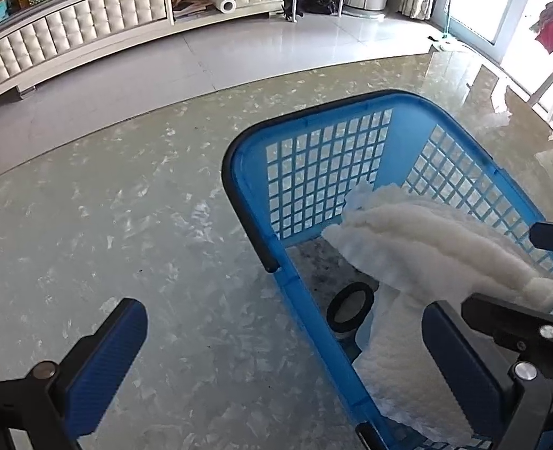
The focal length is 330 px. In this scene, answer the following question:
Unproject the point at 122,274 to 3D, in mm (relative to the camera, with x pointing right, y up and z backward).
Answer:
(-146, -49, -286)

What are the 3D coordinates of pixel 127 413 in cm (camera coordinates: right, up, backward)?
(-12.5, -15.9, -22.0)

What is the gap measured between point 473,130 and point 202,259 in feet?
1.375

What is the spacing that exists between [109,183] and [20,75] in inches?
51.02

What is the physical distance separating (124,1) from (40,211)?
1209 millimetres

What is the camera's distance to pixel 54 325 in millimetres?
252

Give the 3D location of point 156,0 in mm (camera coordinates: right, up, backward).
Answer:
(-528, 959, -1094)

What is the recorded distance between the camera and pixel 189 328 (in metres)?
0.263

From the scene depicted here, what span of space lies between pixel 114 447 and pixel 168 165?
11.80 inches

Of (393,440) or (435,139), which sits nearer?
(393,440)

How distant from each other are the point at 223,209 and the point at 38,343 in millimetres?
240

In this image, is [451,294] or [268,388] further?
[268,388]

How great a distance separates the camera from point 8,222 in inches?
12.03

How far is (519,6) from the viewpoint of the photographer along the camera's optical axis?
106.2 centimetres

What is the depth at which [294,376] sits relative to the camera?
0.246 m

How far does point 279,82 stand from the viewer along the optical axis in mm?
442

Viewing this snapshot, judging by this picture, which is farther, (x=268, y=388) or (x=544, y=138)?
(x=544, y=138)

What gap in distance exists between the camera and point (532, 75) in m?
1.233

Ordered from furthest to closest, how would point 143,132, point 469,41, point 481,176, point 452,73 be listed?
point 469,41 > point 452,73 > point 143,132 > point 481,176

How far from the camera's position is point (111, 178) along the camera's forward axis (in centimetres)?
34.5

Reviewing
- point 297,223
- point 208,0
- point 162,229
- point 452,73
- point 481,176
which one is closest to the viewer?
point 481,176

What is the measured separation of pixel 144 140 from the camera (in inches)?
14.89

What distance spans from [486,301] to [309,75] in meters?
0.427
